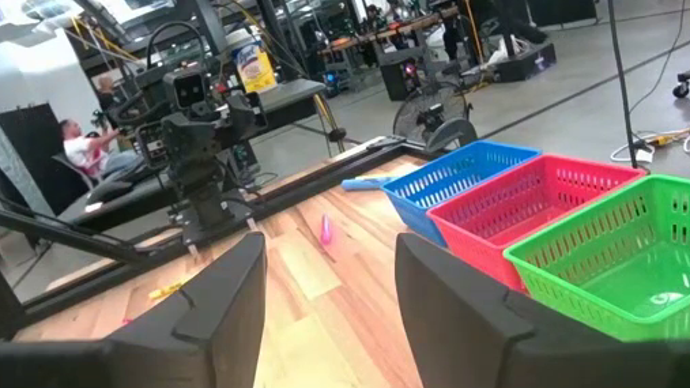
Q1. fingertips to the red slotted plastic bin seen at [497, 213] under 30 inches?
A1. yes

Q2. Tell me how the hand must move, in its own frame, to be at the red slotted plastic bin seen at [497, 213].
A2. 8.0 inches right, 5.5 inches down, 12.6 inches forward

